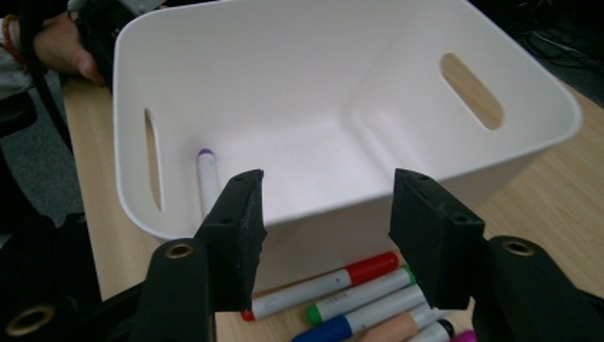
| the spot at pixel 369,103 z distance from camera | 350 mm |
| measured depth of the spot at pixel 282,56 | 275 mm |
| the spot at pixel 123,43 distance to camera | 197 mm |
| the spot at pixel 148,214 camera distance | 154 mm |
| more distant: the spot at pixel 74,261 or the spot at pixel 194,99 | the spot at pixel 74,261 |
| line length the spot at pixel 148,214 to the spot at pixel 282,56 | 183 mm |
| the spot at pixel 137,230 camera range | 281 mm |
